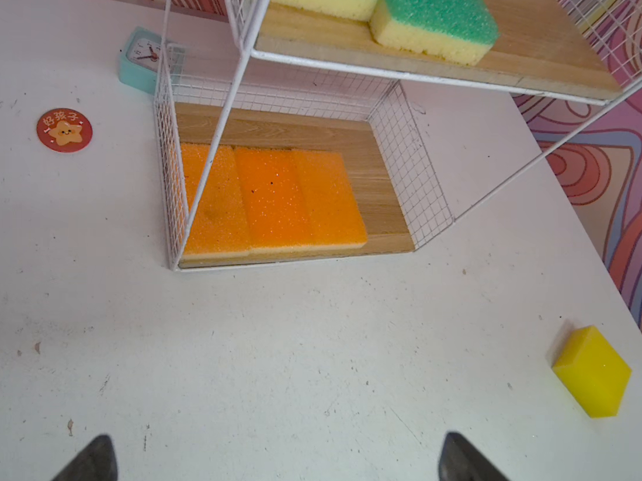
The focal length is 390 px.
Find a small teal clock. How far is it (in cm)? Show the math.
Location: (141, 59)
Edges: (135, 88), (144, 28)
Span in the image = sqrt((144 - 135)**2 + (88 - 28)**2) = 61 px
Physical span ~ 7.0 cm
Depth = focal length * physical span / span in the image = 390 * 7.0 / 61 = 44.8 cm
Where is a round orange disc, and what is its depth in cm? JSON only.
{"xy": [64, 130], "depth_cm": 39.6}
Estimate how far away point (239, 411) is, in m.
0.34
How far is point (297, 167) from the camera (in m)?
0.45
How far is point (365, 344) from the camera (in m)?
0.42
